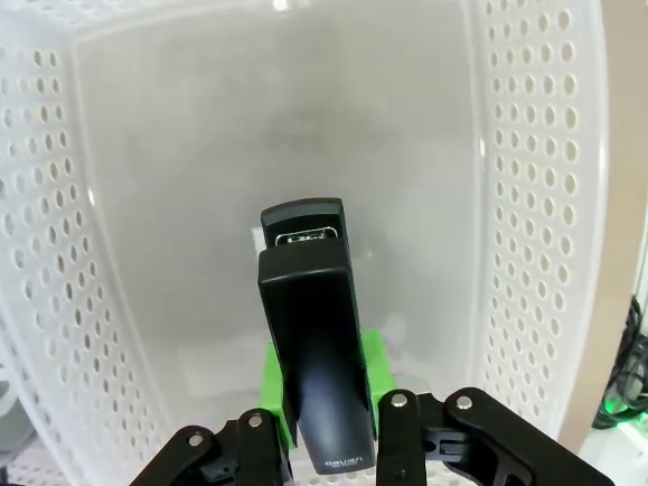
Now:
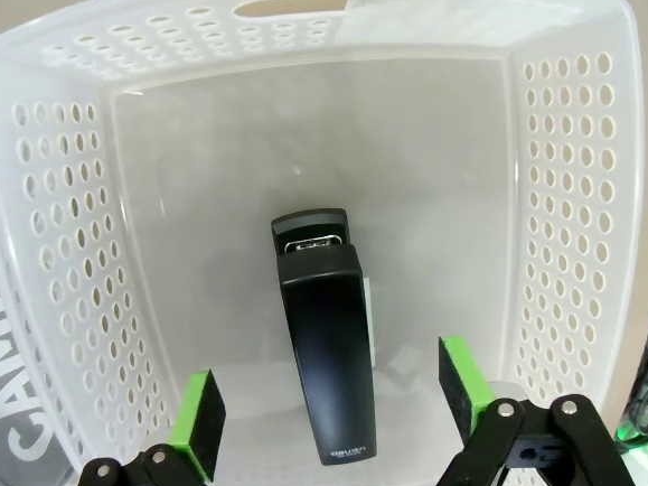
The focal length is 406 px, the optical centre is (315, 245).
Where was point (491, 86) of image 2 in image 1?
[453, 27]
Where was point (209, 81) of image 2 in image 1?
[166, 24]
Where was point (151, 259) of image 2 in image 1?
[109, 203]
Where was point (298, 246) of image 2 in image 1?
moved
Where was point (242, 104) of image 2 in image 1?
[197, 45]
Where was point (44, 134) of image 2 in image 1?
[3, 77]
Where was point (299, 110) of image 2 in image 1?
[254, 49]
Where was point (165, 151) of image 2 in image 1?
[122, 95]
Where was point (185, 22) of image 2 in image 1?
out of view
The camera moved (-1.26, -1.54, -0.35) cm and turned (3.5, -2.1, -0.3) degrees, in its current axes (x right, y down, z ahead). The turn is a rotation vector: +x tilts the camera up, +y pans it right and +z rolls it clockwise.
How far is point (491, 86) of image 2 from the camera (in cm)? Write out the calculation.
Match in image 1: (453, 27)
Lens distortion: too large to triangulate
Depth: about 16.5 cm
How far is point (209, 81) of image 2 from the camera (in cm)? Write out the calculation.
Match in image 1: (166, 24)
Lens distortion: too large to triangulate
Depth: about 15.7 cm
